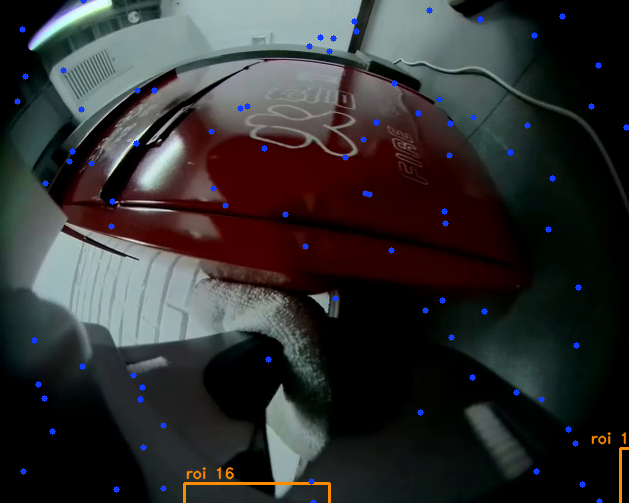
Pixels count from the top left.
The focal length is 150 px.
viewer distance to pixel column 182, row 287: 0.236 metres
